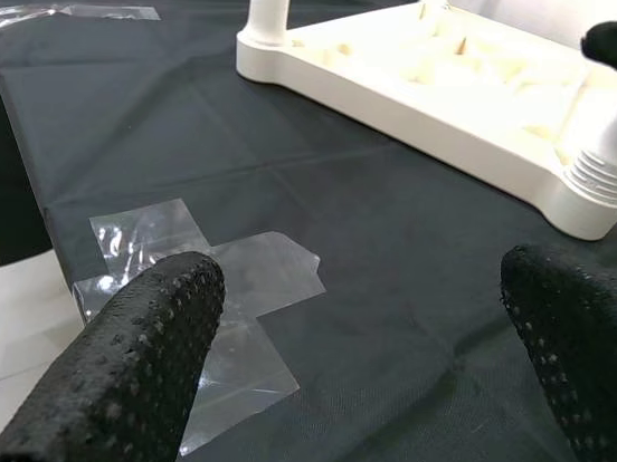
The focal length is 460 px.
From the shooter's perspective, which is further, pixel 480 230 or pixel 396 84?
pixel 396 84

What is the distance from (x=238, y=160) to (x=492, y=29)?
0.551 metres

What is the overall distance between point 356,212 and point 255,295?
0.101 m

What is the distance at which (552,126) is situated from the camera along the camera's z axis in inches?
16.71

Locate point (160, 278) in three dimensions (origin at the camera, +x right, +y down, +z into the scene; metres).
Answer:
(-0.026, 0.008, 0.082)

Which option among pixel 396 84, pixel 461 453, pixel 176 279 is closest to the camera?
pixel 176 279

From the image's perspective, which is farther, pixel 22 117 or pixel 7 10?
pixel 7 10

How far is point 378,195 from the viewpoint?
0.319 metres

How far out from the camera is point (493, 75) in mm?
516

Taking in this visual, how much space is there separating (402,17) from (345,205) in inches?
17.31

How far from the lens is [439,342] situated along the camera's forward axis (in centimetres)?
22.5

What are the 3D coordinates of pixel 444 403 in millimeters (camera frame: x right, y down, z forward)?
(60, 77, 199)

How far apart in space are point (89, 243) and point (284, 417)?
0.136 metres

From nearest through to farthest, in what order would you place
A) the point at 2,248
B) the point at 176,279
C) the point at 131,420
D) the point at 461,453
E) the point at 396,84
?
the point at 131,420, the point at 176,279, the point at 461,453, the point at 396,84, the point at 2,248

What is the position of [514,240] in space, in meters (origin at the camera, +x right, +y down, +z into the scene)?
(0.142, 0.006, 0.305)

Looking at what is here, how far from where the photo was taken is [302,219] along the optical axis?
0.285 m

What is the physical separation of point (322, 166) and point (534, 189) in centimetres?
16.5

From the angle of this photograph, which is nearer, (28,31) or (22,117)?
(22,117)

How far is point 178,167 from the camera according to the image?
0.305 meters

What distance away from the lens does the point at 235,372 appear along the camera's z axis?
195 mm

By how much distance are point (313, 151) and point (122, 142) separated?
137mm

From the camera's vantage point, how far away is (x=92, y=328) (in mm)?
68

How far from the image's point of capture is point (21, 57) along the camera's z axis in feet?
1.270
